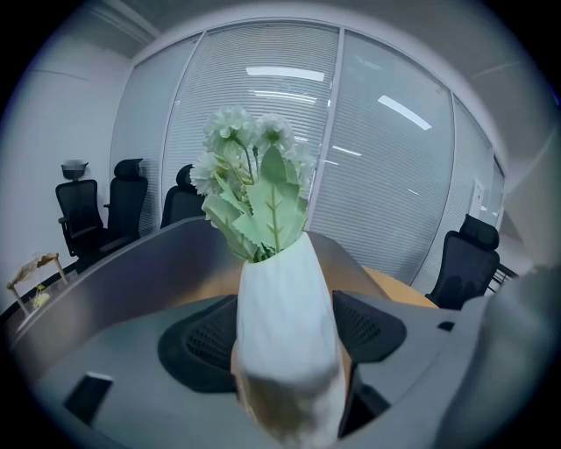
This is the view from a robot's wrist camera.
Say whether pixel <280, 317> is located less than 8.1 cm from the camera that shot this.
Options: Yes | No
Yes
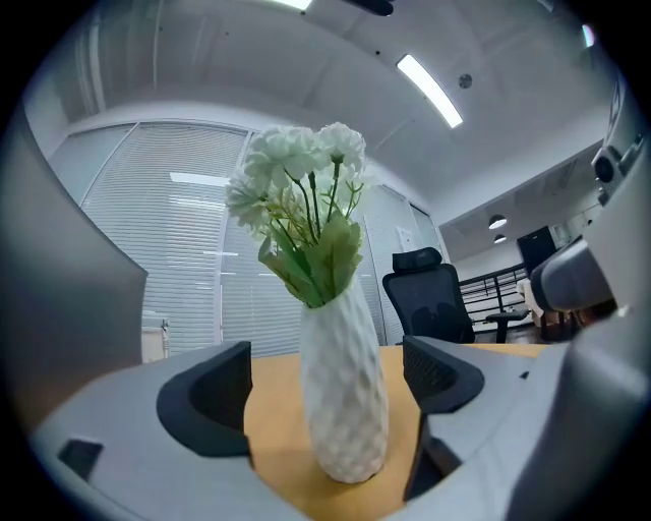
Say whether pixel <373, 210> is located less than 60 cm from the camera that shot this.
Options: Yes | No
No
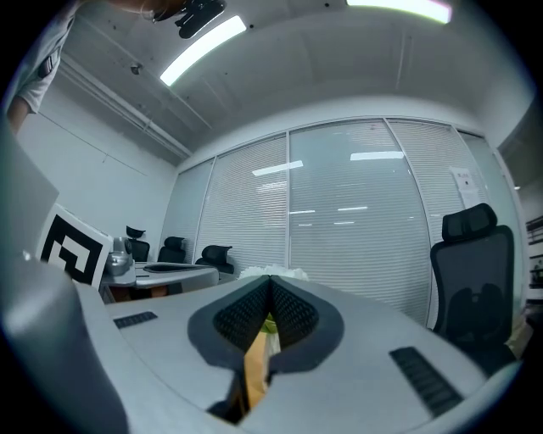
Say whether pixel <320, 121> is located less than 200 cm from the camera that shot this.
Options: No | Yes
Yes
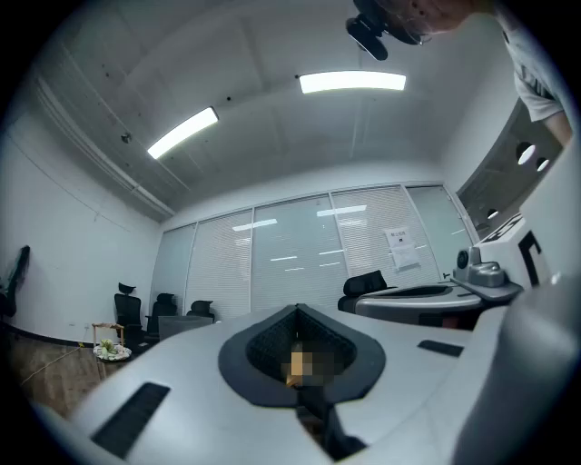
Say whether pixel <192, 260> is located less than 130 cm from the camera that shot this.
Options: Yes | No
No
